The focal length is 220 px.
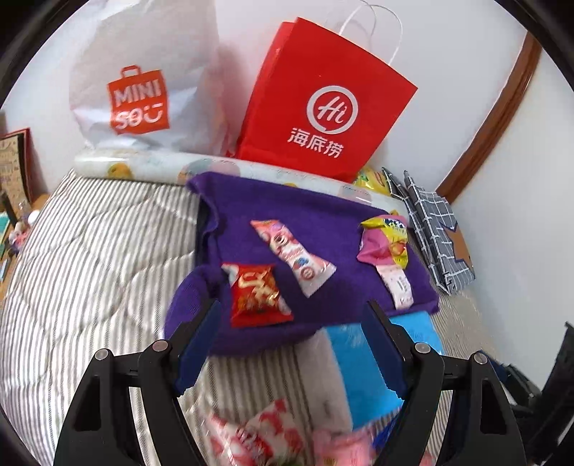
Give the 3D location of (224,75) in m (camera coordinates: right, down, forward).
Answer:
(-0.119, -0.298, 0.294)

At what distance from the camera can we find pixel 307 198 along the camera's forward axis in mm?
326

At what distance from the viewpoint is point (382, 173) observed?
1.730 feet

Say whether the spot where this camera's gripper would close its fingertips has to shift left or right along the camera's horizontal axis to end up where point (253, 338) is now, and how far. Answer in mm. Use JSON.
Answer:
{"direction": "left", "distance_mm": 28}

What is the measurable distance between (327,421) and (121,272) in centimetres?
22.7

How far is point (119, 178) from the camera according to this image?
222 mm

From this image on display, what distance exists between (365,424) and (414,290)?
247 mm

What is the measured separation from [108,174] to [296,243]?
26.9 centimetres

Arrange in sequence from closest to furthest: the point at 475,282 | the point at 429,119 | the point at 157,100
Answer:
the point at 157,100 → the point at 429,119 → the point at 475,282

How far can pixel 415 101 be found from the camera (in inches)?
15.40

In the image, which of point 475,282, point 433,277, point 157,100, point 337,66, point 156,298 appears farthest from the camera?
point 475,282

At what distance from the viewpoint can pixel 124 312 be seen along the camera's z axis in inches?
5.77

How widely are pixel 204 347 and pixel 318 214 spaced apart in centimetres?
28.4

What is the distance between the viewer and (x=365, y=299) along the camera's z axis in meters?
0.268

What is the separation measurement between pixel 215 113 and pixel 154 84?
103 mm

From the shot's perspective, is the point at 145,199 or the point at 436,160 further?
the point at 436,160

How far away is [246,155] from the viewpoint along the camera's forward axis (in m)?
0.332

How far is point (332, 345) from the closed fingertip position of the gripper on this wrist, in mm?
54

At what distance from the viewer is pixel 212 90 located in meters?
0.224

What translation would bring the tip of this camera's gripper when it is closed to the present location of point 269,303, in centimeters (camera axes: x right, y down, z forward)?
(-2.0, 1.8, 5.9)

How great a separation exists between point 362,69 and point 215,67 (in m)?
0.209

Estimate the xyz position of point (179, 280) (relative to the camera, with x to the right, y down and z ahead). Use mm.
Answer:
(-108, 35, 192)

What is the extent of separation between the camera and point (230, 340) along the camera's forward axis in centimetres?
14.5

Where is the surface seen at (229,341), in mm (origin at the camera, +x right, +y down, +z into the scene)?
(-45, 71, 145)

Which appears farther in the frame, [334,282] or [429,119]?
[429,119]

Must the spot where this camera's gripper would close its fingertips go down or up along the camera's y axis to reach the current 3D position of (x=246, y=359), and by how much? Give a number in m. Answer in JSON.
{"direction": "down", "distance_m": 0.066}

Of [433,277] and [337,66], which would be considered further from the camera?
[433,277]
